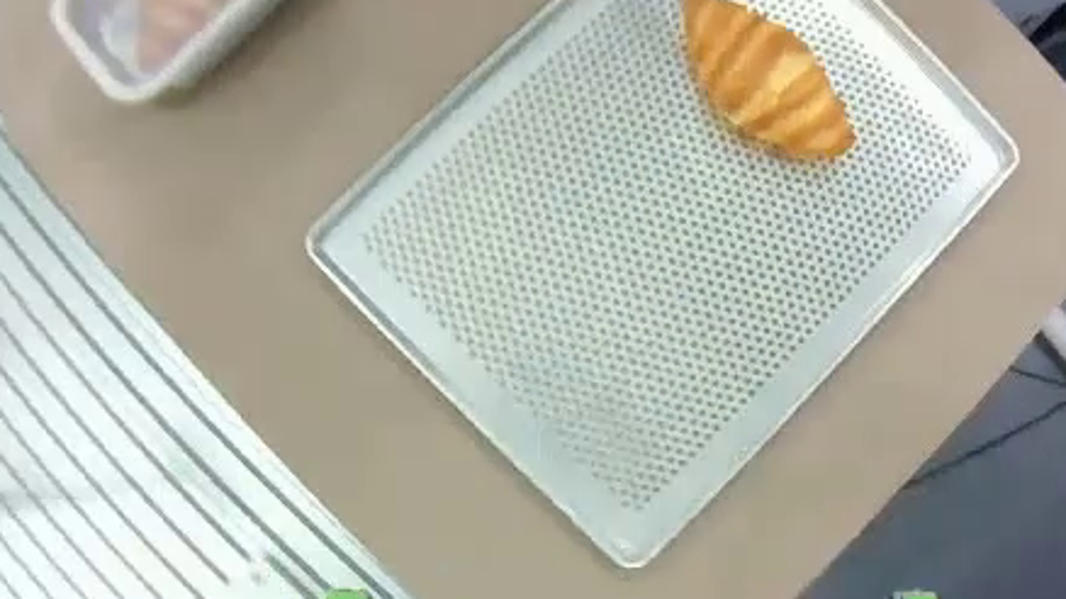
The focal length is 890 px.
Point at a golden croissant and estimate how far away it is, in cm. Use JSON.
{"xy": [758, 74], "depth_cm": 53.9}
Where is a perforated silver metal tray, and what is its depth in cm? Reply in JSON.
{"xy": [626, 288], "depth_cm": 57.3}
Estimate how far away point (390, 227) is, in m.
0.56
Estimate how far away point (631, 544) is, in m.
0.57
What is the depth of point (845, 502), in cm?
58.7
